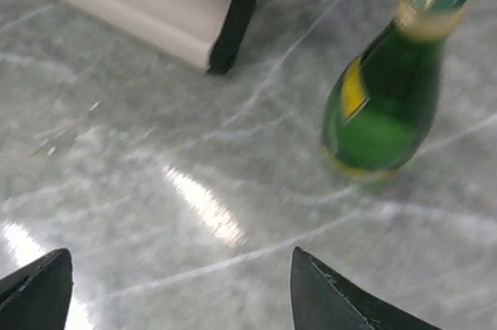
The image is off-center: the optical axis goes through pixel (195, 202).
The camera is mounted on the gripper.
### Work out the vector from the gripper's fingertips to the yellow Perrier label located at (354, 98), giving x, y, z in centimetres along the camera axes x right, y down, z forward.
(9.8, -7.9, 12.9)

